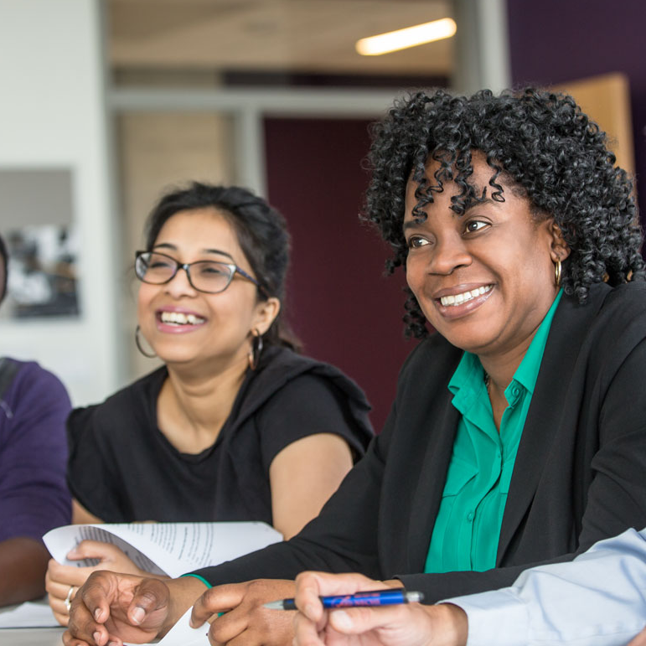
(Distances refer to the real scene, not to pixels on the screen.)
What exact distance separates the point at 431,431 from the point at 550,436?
0.33m

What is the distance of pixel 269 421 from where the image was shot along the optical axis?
7.29 feet

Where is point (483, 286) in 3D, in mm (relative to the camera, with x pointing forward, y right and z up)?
(1616, 242, 55)

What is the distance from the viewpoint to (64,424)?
2.49 m

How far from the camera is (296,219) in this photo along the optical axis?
575 centimetres

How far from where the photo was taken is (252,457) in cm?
224

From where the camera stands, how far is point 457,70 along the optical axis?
229 inches

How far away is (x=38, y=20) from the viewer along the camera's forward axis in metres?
4.86

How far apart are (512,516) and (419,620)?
381 millimetres

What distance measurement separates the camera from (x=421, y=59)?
5.82 meters

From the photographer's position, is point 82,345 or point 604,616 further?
point 82,345

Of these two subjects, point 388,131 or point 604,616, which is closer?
point 604,616

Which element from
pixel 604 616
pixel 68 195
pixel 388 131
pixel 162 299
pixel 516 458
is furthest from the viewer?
pixel 68 195

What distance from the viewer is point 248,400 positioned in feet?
7.52

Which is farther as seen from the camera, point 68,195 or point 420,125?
point 68,195

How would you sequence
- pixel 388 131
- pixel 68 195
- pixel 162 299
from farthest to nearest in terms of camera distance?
pixel 68 195, pixel 162 299, pixel 388 131

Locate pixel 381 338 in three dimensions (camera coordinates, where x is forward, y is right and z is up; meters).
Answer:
(5.98, 0.33, -0.09)

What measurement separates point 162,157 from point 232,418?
321 centimetres

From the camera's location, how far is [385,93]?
5692 mm

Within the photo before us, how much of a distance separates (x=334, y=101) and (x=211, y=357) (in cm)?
343

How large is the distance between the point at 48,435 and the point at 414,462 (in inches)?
40.3

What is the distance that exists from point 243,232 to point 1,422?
686mm

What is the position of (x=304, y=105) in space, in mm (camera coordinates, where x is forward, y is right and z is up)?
(5521, -95, 1123)
